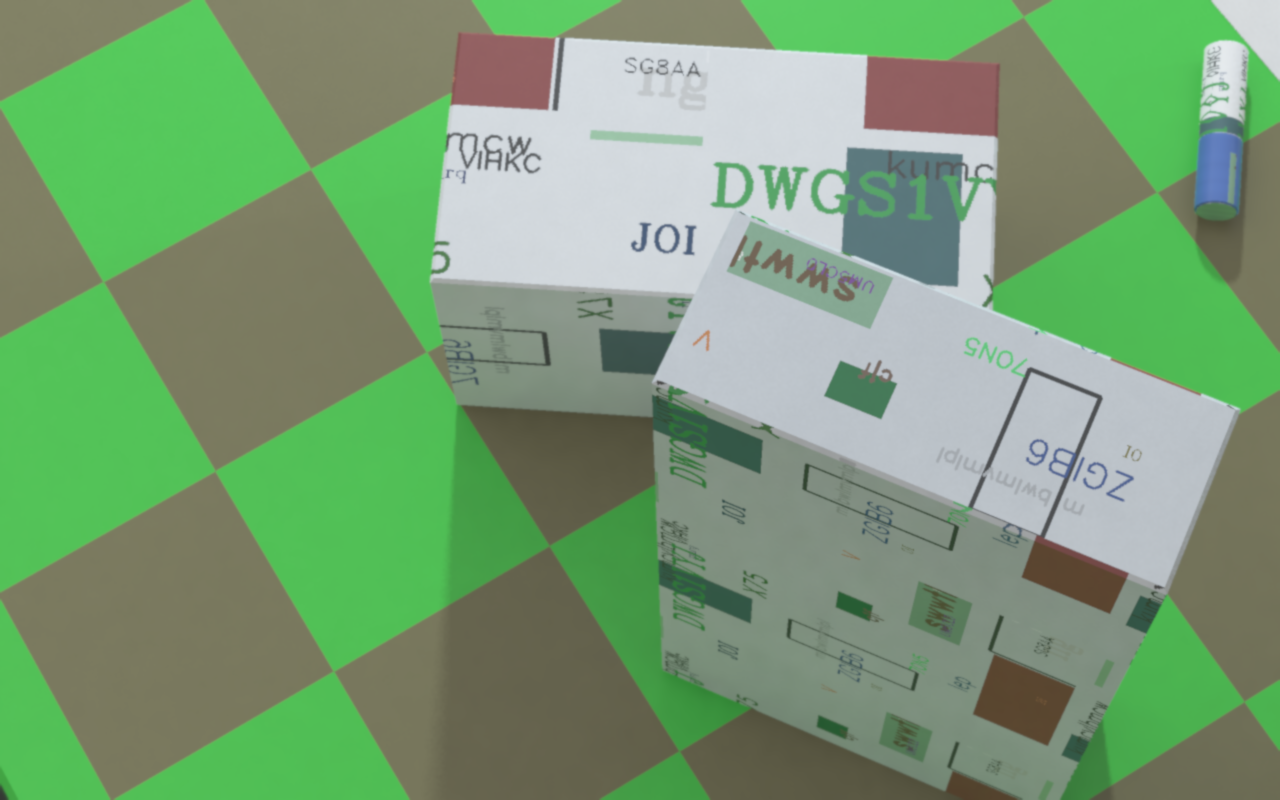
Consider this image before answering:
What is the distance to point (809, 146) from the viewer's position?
0.593 m

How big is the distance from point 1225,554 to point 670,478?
18.4cm

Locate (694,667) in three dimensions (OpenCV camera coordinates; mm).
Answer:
(12, 59, 611)

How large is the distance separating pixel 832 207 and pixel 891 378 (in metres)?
0.131

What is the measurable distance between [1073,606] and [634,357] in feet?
0.547

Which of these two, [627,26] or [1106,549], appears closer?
[1106,549]

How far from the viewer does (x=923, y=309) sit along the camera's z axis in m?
0.467

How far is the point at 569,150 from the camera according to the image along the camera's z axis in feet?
1.949

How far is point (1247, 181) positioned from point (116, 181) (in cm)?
27.5

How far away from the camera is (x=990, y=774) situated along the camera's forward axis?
0.586 meters

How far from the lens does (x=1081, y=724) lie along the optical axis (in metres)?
0.528

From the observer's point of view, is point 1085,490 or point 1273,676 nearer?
point 1085,490

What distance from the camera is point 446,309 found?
597mm

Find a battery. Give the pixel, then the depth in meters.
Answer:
(1221, 131), 0.661 meters

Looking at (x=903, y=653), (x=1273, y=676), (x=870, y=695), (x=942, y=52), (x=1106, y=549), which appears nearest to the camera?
(x=1106, y=549)

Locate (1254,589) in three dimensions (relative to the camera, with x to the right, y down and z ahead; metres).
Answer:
(0.140, 0.043, 0.630)

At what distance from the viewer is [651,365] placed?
61.8 cm

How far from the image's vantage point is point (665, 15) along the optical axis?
2.256 ft
